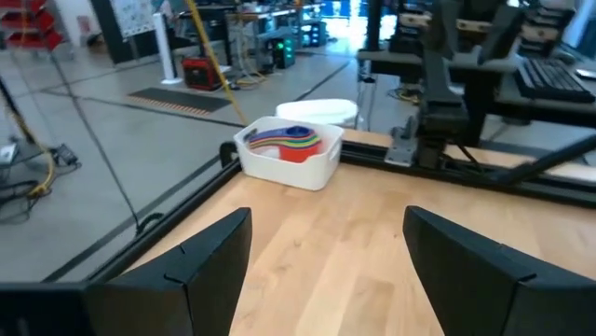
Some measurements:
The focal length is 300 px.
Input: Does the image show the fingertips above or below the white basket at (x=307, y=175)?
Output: below
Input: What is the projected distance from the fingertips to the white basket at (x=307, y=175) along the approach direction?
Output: 42.5 cm
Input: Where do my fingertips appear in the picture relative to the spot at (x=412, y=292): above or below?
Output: above
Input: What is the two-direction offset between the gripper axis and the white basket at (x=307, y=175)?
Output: right: 0.1 cm, then down: 14.4 cm
